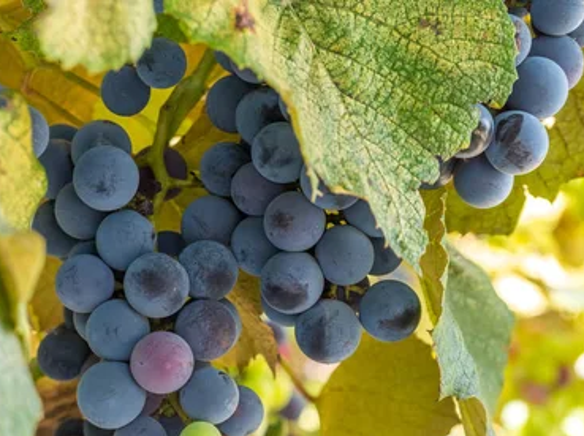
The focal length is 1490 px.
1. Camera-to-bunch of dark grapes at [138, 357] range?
I'd estimate 38.5 centimeters.
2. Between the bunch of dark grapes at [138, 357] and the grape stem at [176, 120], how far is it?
8.1 centimeters
